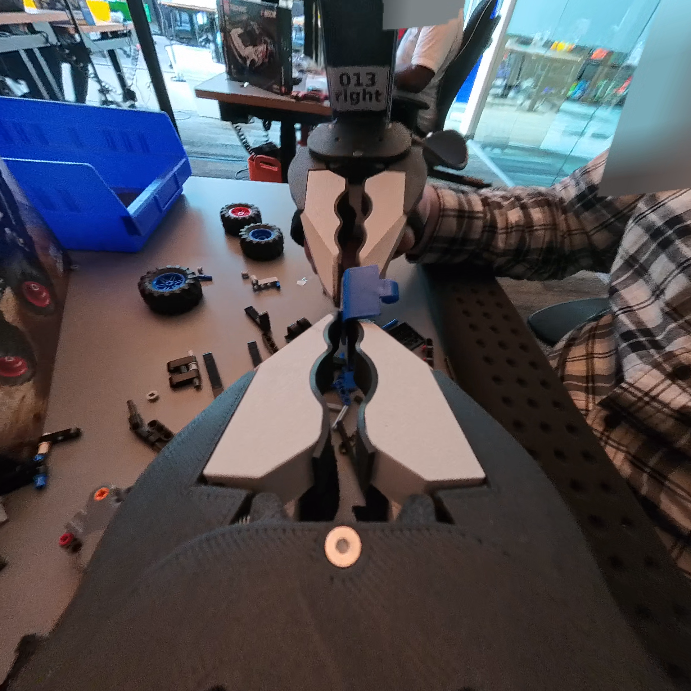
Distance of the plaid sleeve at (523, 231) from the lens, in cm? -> About 33.4 centimetres.
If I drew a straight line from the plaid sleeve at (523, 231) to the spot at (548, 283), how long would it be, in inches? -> About 69.8 inches.
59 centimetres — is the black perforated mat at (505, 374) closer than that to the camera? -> Yes.
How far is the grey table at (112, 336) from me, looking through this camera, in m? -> About 0.273 metres.
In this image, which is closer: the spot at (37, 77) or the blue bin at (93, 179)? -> The blue bin at (93, 179).
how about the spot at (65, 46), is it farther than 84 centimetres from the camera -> Yes.
